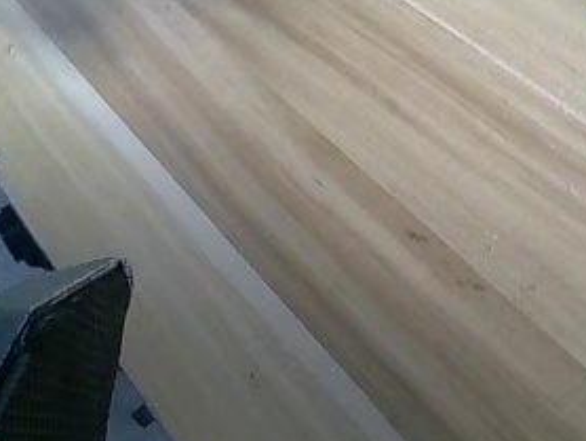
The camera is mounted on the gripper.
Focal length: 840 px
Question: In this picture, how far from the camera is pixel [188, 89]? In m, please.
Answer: 0.355 m

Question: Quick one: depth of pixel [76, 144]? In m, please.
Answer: 0.342 m

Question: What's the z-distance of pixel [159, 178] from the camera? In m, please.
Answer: 0.324 m

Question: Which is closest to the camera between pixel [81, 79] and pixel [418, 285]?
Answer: Pixel [418, 285]

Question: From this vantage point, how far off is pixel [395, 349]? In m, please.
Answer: 0.263 m

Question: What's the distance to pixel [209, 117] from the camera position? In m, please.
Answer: 0.343 m

